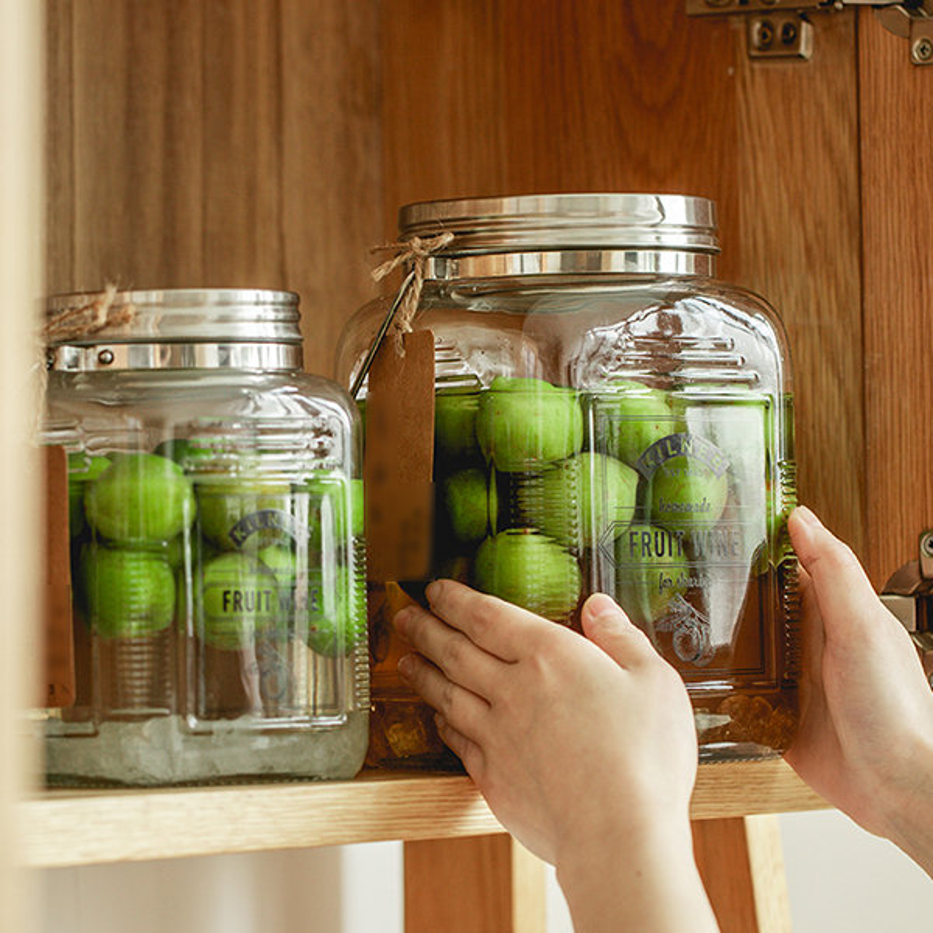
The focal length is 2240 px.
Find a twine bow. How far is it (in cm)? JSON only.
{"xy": [411, 280], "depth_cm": 95.5}
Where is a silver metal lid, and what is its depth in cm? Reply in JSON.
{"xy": [566, 223], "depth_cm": 94.4}
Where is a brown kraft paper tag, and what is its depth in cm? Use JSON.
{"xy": [58, 583], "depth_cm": 85.2}
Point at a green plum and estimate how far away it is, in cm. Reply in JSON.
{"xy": [580, 499], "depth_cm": 91.6}
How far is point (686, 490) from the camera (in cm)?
91.8
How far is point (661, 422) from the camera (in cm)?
92.1
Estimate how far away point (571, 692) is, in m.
0.879
